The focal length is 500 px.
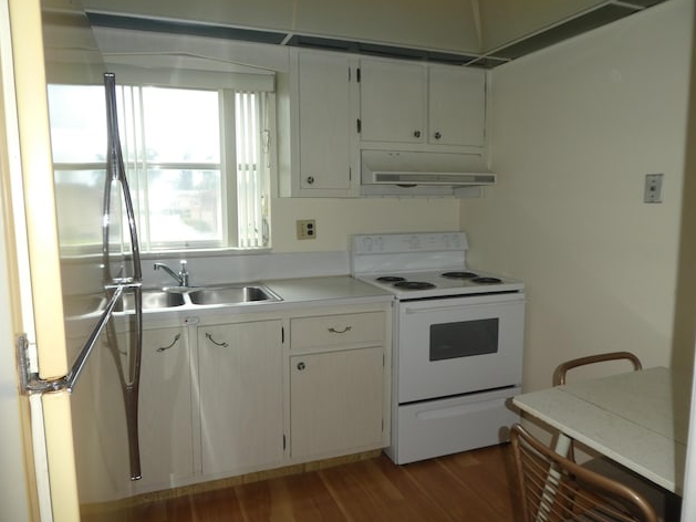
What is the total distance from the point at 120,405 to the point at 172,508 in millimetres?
1014

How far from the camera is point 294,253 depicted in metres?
2.99

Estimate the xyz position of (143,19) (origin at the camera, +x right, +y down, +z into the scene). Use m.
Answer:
(-0.90, -1.06, 2.19)

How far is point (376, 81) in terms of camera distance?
2764mm

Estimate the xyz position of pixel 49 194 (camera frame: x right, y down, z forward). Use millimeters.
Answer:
(-477, -107, 799)

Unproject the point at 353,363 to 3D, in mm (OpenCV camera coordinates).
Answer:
(28, 513, 2515)

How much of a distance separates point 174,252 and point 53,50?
1.92 m

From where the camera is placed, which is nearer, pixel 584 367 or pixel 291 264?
pixel 584 367

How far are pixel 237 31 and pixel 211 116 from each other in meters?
0.57

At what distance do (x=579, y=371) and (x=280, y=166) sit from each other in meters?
1.89

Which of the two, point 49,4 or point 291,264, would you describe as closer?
point 49,4

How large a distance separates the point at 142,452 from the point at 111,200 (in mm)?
1261

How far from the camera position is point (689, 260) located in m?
1.96

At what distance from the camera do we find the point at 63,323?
0.83 metres

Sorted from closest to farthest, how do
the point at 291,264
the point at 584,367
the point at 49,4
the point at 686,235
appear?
the point at 49,4 < the point at 686,235 < the point at 584,367 < the point at 291,264

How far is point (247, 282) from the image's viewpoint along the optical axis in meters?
2.85

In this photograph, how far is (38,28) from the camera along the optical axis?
0.77 metres

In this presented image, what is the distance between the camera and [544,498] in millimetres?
1365

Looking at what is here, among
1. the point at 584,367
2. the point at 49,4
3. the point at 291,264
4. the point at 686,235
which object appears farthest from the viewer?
the point at 291,264

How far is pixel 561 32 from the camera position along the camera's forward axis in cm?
236

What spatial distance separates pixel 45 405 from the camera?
825 millimetres

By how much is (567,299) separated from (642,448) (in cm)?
136

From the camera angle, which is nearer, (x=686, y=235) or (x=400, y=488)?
(x=686, y=235)
